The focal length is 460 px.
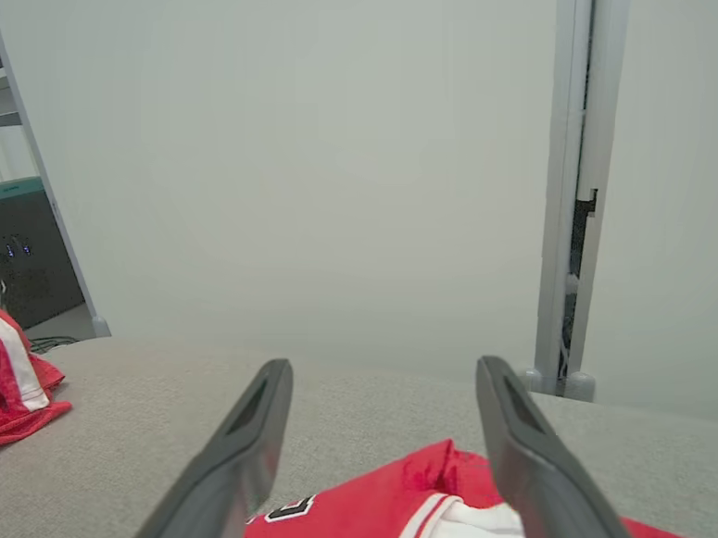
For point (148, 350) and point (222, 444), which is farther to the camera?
point (148, 350)

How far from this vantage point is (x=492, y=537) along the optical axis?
203mm

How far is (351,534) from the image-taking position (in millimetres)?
221

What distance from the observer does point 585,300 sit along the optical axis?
61.1 centimetres

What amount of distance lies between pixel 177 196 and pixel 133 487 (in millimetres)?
635

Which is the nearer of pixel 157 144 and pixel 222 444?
pixel 222 444

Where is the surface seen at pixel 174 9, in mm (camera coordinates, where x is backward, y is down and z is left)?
(-737, -382, 273)

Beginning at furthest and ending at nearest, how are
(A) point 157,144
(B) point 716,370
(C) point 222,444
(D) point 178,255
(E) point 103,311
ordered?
(E) point 103,311 → (D) point 178,255 → (A) point 157,144 → (B) point 716,370 → (C) point 222,444

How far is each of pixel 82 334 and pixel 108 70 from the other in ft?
3.60

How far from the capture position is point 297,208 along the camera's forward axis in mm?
754

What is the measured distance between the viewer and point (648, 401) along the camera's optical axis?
1.988 feet

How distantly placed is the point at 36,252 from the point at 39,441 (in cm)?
169.8

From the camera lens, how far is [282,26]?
67.6 centimetres

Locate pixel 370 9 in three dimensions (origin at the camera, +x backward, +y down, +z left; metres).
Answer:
(-0.619, -0.323, -0.014)

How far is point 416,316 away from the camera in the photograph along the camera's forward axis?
2.367 ft

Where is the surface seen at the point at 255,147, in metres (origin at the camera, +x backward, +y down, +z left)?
(-0.753, -0.186, 0.162)

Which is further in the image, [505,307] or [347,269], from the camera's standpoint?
[347,269]

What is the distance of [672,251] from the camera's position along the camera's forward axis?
0.55 metres

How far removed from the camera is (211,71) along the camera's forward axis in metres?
0.74

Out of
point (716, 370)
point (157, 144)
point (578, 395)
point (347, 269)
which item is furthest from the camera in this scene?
point (157, 144)

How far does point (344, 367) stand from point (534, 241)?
31.5cm

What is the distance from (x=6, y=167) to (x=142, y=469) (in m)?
3.01

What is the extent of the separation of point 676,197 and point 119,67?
85.5 centimetres
